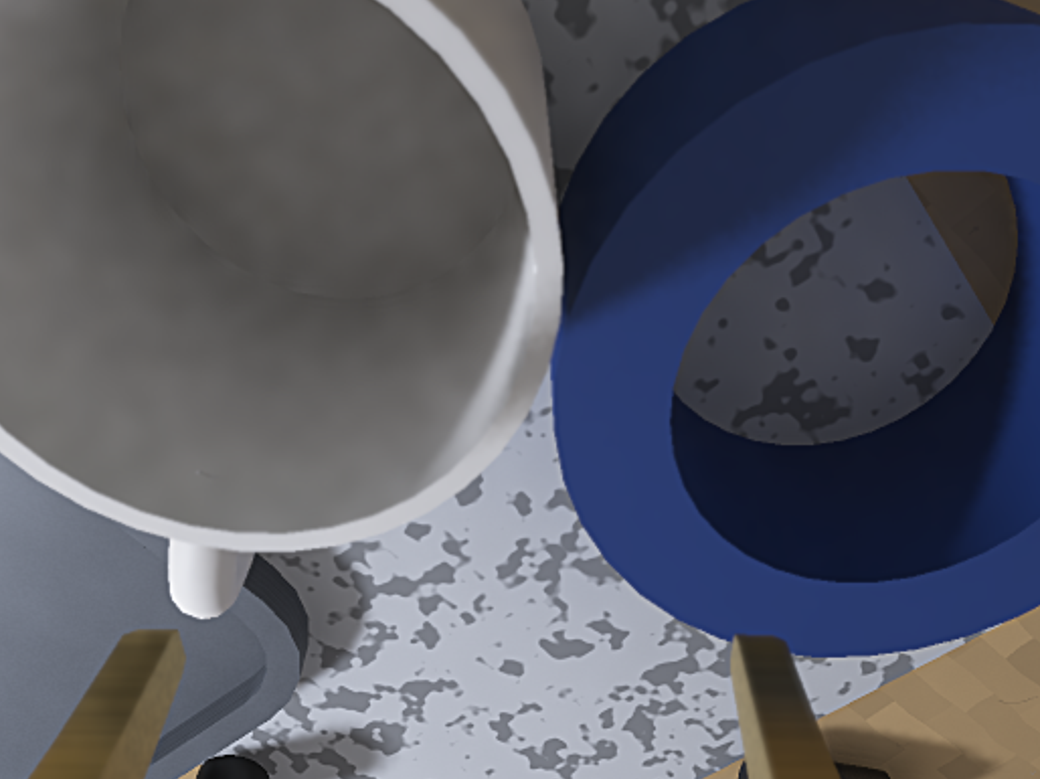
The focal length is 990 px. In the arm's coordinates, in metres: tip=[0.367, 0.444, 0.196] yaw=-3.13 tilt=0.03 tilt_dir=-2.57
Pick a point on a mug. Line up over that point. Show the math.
Mug: pixel (219, 229)
Going straight down, the gripper lands at: (482, 299)
Error right in the image: about -0.049 m
Error up in the image: about 0.016 m
Image right, in the arm's axes = (cos(yaw), sin(yaw)) = (cos(-3.13), sin(-3.13)) = (-1.000, -0.012)
Image up, in the arm's axes = (-sin(yaw), cos(yaw)) = (0.012, -1.000)
Move = error right * image right + error up * image up = -0.049 * (-1.000, -0.012) + 0.016 * (0.012, -1.000) = (0.049, -0.015) m
Target = tip + move = (0.367, 0.444) + (0.049, -0.015) = (0.416, 0.429) m
Distance to move = sqrt(0.049^2 + (-0.015)^2) = 0.051 m
Lined up to begin with (within 0.02 m)? 0.051 >= 0.02, so no
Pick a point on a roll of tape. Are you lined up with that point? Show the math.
Roll of tape: pixel (1028, 415)
Going straight down, the gripper lands at: (482, 299)
Error right in the image: about 0.105 m
Error up in the image: about -0.012 m
Image right, in the arm's axes = (cos(yaw), sin(yaw)) = (cos(-3.13), sin(-3.13)) = (-1.000, -0.012)
Image up, in the arm's axes = (-sin(yaw), cos(yaw)) = (0.012, -1.000)
Move = error right * image right + error up * image up = 0.105 * (-1.000, -0.012) + (-0.012) * (0.012, -1.000) = (-0.105, 0.011) m
Target = tip + move = (0.367, 0.444) + (-0.105, 0.011) = (0.262, 0.455) m
Distance to move = sqrt((-0.105)^2 + 0.011^2) = 0.106 m
Lined up (within 0.02 m)? 0.106 >= 0.02, so no
